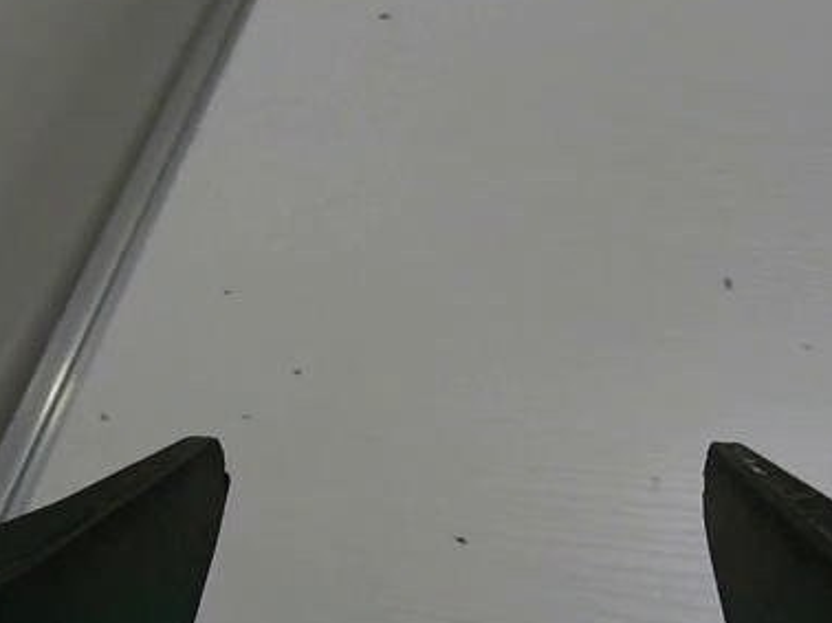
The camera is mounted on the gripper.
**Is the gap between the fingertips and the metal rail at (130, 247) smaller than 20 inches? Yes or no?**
yes

